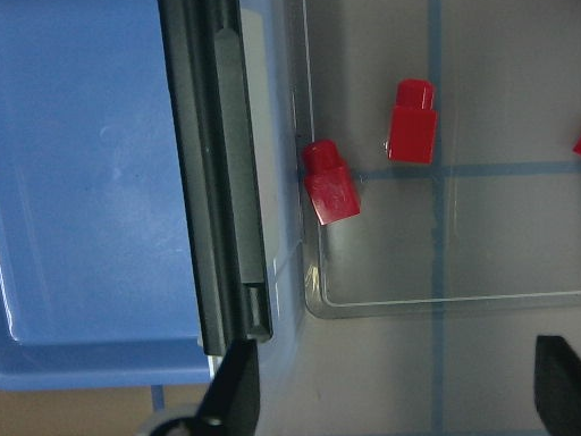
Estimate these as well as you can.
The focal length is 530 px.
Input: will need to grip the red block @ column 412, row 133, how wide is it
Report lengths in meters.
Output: About 0.030m.
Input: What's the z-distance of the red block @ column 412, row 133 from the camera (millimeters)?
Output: Somewhere near 360mm.
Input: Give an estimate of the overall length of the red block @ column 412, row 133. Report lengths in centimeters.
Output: Probably 5.6cm.
